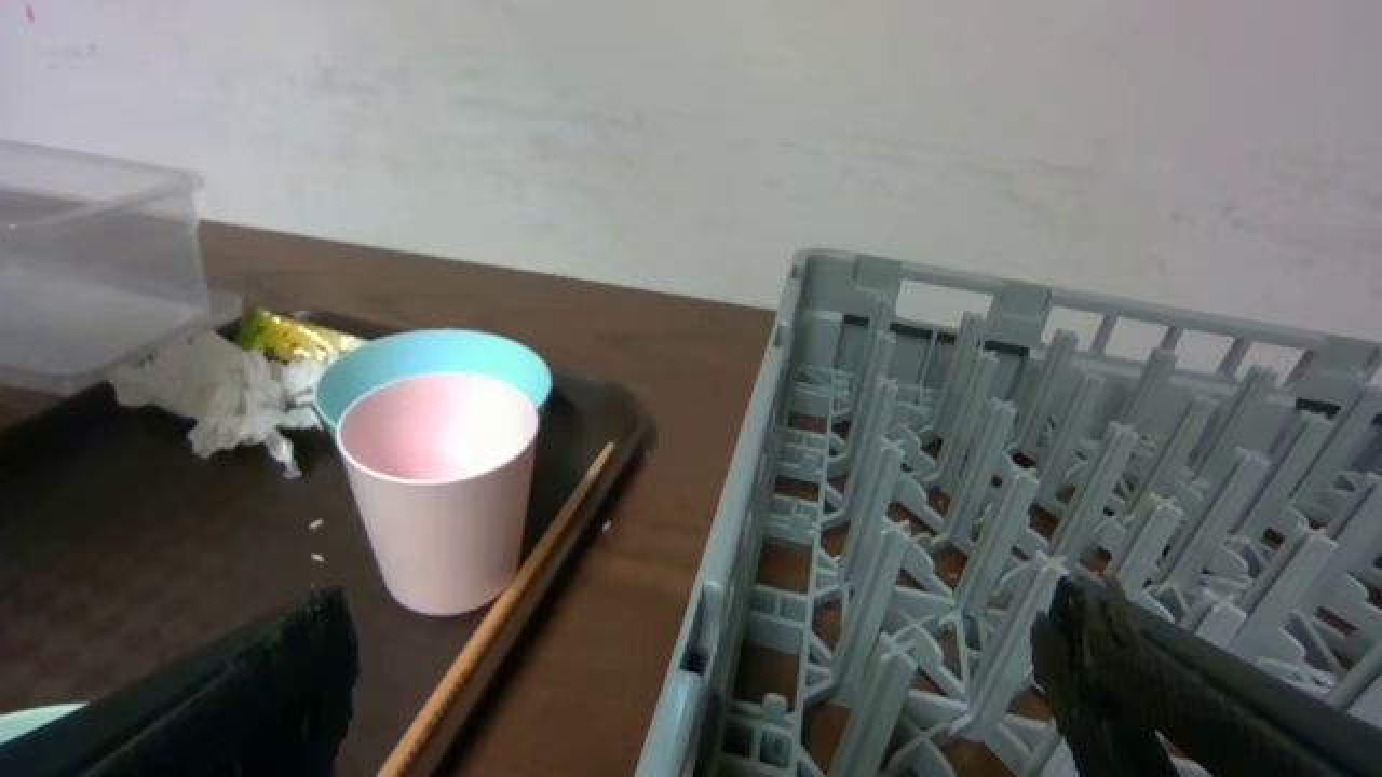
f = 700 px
**To make the cup at column 439, row 430 bump the white tissue at column 212, row 380 by a sideways shove, should the shove go leftward or rightward, as the camera sees it?**
leftward

**To check whether a tray fits between them, you run a ruler from the white tissue at column 212, row 380 toward the cup at column 439, row 430. Which way in the picture does it point, left or right?**
right

